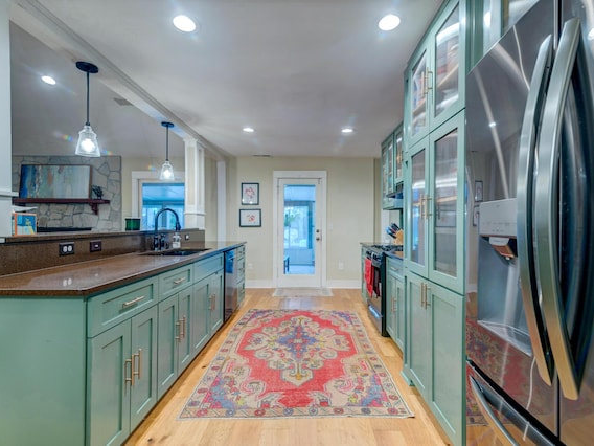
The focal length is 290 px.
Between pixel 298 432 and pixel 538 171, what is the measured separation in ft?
5.85

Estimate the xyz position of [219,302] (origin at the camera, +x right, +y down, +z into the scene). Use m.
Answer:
(-0.83, 0.84, 3.14)

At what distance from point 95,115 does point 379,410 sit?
196 inches

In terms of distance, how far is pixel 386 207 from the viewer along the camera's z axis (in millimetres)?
3987

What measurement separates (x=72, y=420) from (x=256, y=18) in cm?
226

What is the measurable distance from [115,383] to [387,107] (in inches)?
124

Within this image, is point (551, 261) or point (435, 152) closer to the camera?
point (551, 261)

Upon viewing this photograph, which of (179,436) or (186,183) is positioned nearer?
(179,436)

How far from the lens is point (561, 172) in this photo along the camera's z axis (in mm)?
626

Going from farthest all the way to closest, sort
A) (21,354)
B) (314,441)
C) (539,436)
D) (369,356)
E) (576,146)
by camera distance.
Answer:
1. (369,356)
2. (314,441)
3. (21,354)
4. (539,436)
5. (576,146)

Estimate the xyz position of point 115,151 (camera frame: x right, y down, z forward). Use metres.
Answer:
(-3.30, -1.31, 5.44)

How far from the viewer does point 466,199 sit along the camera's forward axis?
44.7 inches

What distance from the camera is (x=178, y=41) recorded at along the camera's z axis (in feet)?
6.61

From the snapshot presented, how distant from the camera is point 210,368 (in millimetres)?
2439

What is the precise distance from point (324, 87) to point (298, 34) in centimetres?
77

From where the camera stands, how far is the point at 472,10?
51.8 inches

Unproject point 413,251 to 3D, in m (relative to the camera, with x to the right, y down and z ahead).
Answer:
(0.82, 0.20, 2.02)

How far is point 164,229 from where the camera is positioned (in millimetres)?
3385

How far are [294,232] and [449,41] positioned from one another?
13.9 feet

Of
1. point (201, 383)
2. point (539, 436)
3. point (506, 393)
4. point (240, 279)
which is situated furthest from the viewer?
point (240, 279)

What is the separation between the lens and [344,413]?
184 cm

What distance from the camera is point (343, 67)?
2.29 metres
